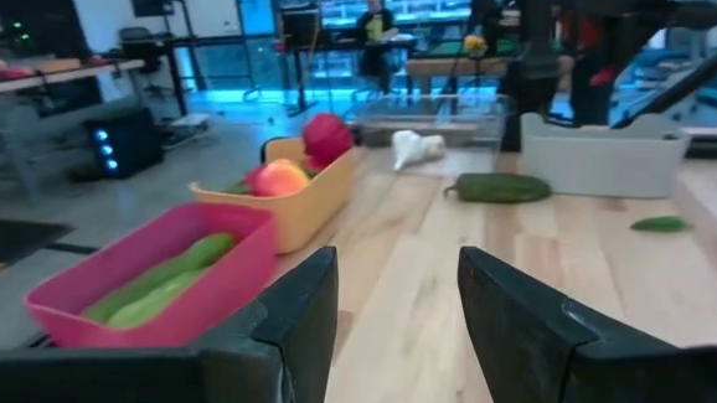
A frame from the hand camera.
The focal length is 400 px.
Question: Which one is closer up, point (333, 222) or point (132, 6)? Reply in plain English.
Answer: Pretty sure it's point (333, 222).

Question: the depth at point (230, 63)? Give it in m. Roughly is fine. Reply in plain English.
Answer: Looks like 4.46 meters.

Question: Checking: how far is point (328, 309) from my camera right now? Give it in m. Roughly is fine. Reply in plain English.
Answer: Roughly 0.09 meters.

